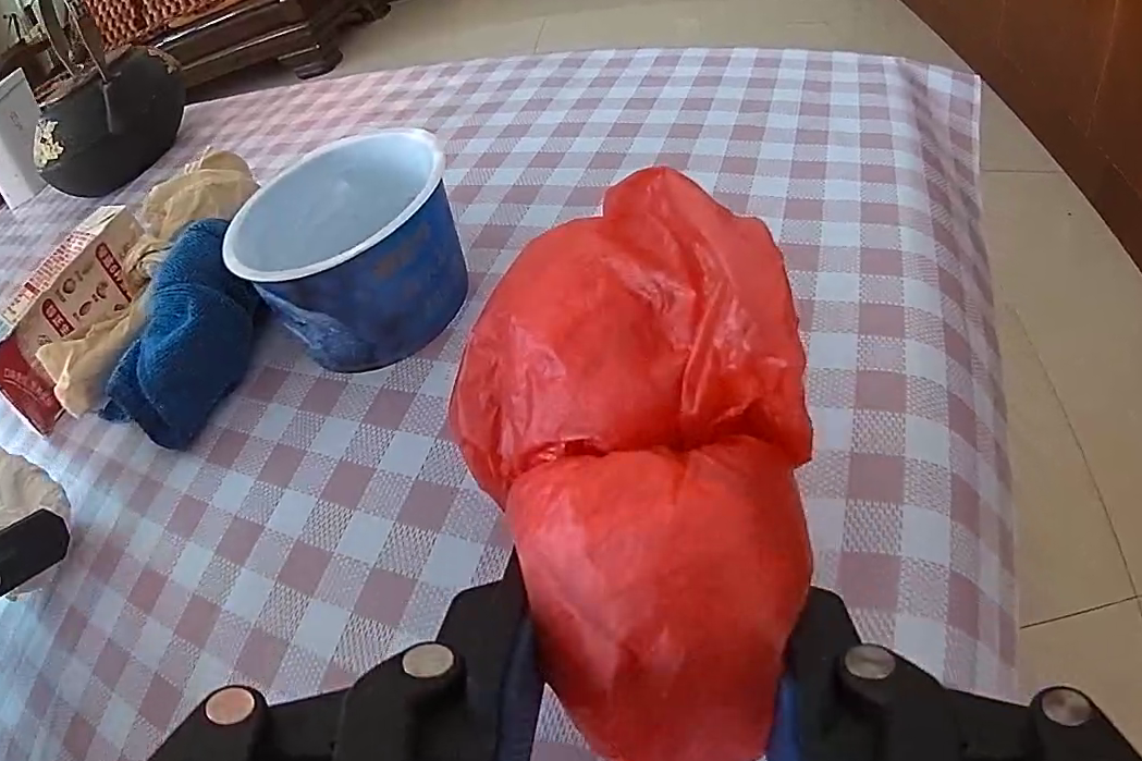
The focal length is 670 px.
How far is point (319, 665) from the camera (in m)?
0.144
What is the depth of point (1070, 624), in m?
0.525
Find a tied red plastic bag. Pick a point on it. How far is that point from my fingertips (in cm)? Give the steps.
Where the fingertips would meet: at (647, 545), depth ≈ 12.9 cm
Tied red plastic bag: at (647, 439), depth ≈ 9.5 cm
Forward = object depth - fingertip depth = 9.5 - 12.9 = -3.4 cm
Right of the fingertips ≈ 0.0 cm
Down from the fingertips ≈ -2.5 cm
Distance = sqrt(forward^2 + right^2 + down^2) = sqrt((-3.4)^2 + 0.0^2 + (-2.5)^2) = 4.2 cm
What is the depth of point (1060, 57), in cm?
93.6
